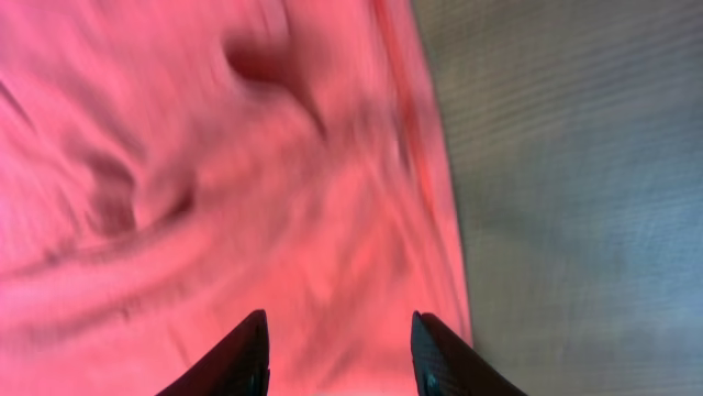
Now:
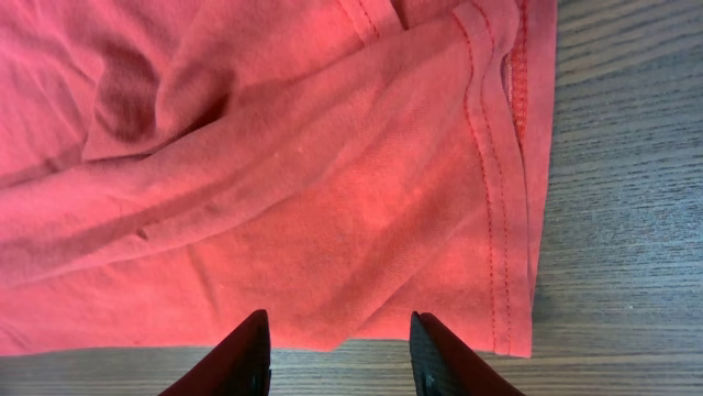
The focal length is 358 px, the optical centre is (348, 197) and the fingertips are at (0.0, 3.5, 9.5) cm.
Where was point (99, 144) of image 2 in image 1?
[89, 236]
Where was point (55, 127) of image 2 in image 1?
[53, 223]
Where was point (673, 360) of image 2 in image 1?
out of view
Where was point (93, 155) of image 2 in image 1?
[85, 245]
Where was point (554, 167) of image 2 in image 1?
[465, 233]
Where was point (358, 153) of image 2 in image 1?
[299, 236]
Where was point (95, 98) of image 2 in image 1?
[85, 198]
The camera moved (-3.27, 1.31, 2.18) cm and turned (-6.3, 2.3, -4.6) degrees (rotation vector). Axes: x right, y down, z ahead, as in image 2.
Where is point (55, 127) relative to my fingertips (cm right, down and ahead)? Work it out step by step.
Same point in image 1: (53, 223)
Lens distortion: small
With the camera's turn undone = (53, 223) rotated by (6.3, -2.3, 4.6) degrees = (28, 159)
Shift in y = 159 - 127 = 32 px
Pixels from centre = 159 - 197 = -38 px
Depth = (focal length * move down - pixels from centre * move ahead) / shift = (358 * 1.31 - (-38) * 2.18) / 32 = (468.98 - (-82.84)) / 32 = 551.82 / 32 = 17.2 cm
Right of the camera ≈ -14.3 cm
Down from the camera ≈ -3.4 cm
From the fingertips = (right, down, depth) - fingertips = (-14.3, -3.4, 17.2) - (0.0, 3.5, 9.5) = (-14.3, -6.9, 7.7) cm
Would the fingertips close on that exact spot? no
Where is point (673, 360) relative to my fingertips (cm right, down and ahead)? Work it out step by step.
Same point in image 1: out of view, so can't triangulate
Depth by eye ≈ 14.8 cm
Right of the camera ≈ 13.6 cm
Down from the camera ≈ 6.8 cm
From the fingertips = (right, down, depth) - fingertips = (13.6, 6.8, 14.8) - (0.0, 3.5, 9.5) = (13.6, 3.3, 5.3) cm
Would the fingertips close on that exact spot? no
